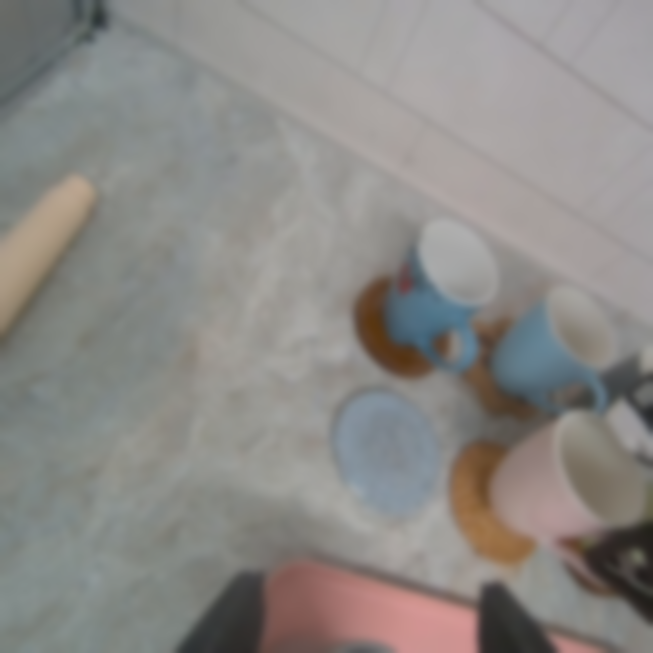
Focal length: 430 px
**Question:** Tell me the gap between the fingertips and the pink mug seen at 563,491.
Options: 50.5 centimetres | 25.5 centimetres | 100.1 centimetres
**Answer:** 25.5 centimetres

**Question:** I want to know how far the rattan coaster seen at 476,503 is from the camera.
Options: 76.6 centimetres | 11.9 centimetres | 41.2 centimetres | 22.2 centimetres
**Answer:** 41.2 centimetres

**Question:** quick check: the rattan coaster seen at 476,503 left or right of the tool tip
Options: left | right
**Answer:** right

